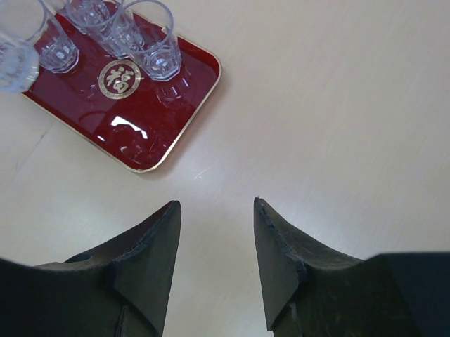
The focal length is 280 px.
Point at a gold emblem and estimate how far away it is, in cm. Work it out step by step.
Pixel: (119, 78)
Endpoints: (99, 86), (140, 72)
Apparent size = √((140 - 99)² + (86 - 72)²) = 43 px
Actual size ≈ 5.5 cm
Depth = focal length · actual size / apparent size = 280 · 5.5 / 43 = 35.8 cm
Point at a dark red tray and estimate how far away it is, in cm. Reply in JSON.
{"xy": [138, 126], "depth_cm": 33.5}
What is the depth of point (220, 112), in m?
0.332
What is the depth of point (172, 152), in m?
0.327
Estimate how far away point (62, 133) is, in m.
0.344
